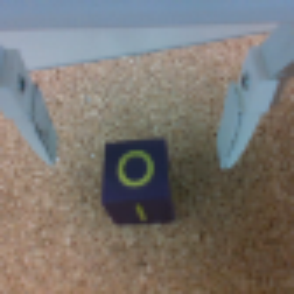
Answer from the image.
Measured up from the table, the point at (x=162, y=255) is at 0.000 meters.
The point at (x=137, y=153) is 0.036 meters above the table.
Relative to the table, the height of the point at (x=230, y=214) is 0.000 meters.
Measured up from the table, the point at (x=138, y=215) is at 0.016 meters.
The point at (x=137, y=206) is 0.028 meters above the table.
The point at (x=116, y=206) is 0.030 meters above the table.
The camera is 0.198 meters above the table.
